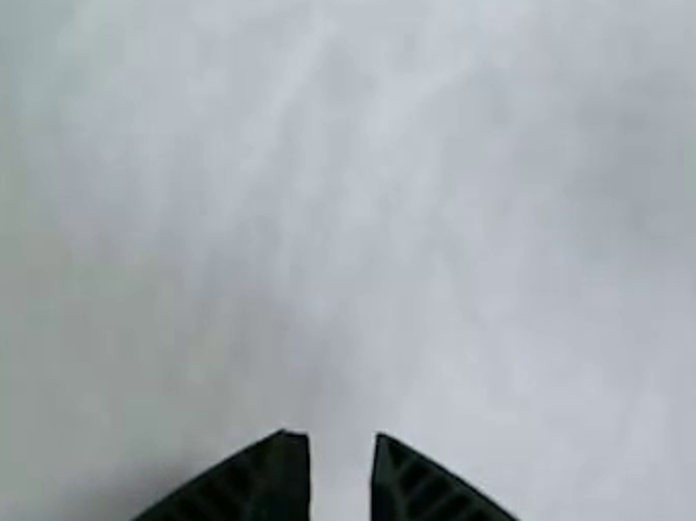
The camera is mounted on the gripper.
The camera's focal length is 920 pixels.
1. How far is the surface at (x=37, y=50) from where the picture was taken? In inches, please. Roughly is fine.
Around 6 in
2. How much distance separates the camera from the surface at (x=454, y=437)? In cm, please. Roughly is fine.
Around 14 cm
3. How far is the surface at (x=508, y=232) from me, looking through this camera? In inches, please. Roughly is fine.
Around 6 in
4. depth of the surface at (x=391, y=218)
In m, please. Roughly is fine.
Around 0.15 m
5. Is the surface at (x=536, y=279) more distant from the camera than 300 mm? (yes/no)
No
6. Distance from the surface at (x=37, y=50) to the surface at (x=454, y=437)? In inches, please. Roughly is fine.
Around 4 in
